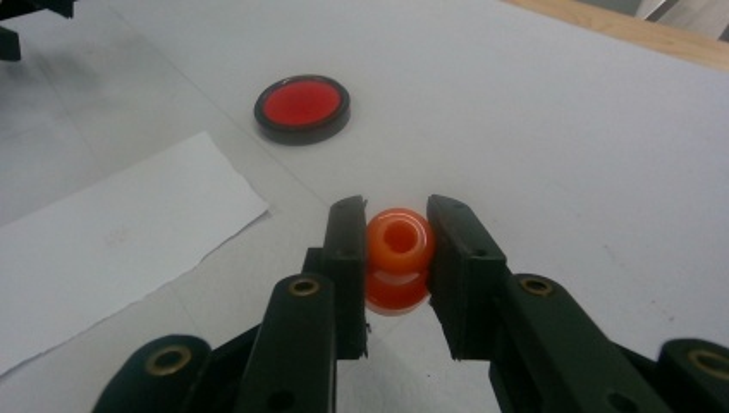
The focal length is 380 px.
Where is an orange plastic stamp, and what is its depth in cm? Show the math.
Location: (401, 240)
Edges: (400, 209), (400, 314)
Size in pixels = 314 - 209 = 105 px
Real size ≈ 2.8 cm
Distance from the camera = focal length · real size / size in pixels = 380 · 2.8 / 105 = 10.1 cm
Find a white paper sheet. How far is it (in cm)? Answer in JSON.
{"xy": [107, 245], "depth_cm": 21.2}
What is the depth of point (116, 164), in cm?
25.8
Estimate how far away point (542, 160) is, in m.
0.233
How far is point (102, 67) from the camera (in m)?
0.344
